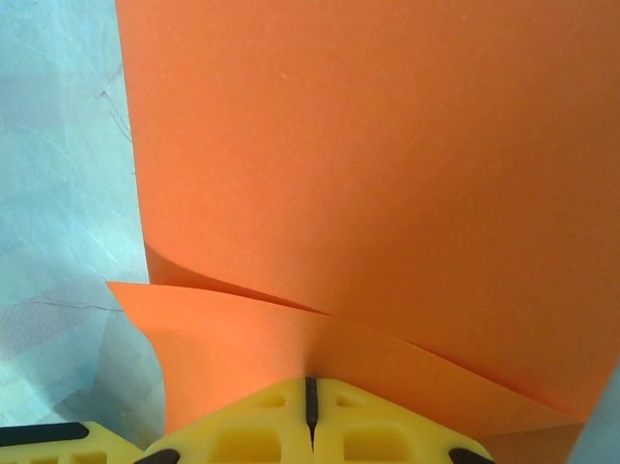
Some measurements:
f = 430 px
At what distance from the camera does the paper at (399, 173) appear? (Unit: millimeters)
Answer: 66 millimeters
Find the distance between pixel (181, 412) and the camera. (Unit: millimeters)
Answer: 126 millimeters
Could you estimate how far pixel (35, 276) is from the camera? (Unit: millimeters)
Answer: 155 millimeters
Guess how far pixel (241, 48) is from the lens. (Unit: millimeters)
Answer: 72 millimeters
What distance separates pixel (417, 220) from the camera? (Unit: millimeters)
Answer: 67 millimeters
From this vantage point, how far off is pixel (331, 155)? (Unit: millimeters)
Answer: 71 millimeters
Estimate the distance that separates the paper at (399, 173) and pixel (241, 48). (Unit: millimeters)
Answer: 34 millimeters
